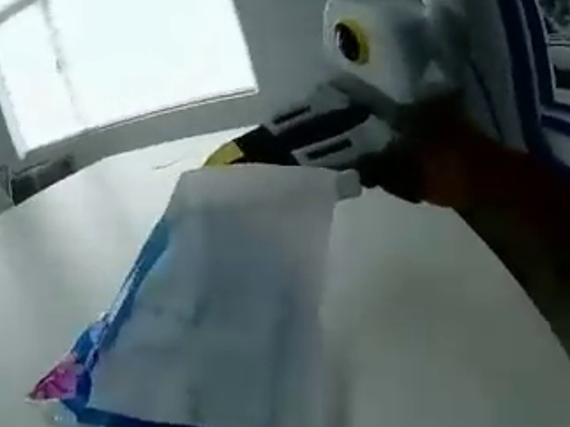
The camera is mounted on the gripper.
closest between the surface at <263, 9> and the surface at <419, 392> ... surface at <419, 392>
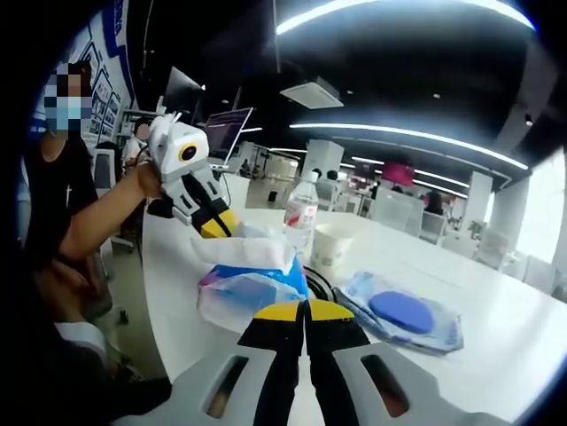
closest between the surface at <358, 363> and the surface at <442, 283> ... surface at <358, 363>
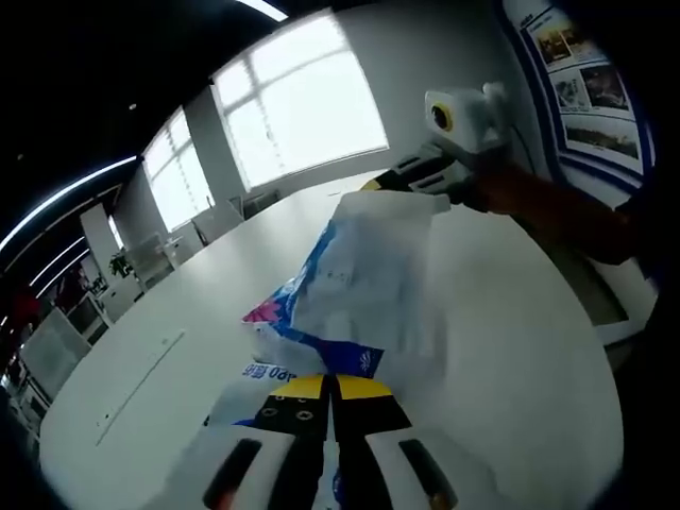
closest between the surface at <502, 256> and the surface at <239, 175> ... surface at <502, 256>
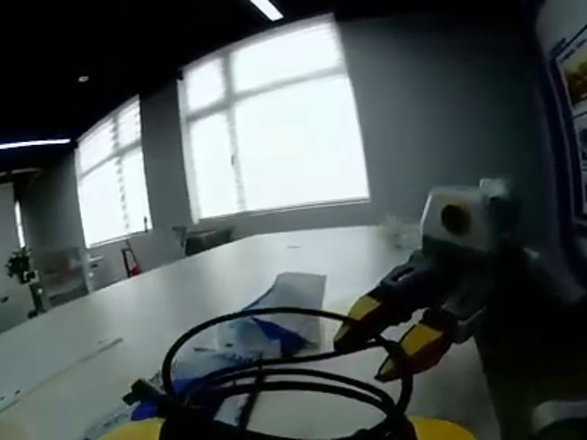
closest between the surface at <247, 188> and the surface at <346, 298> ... surface at <346, 298>
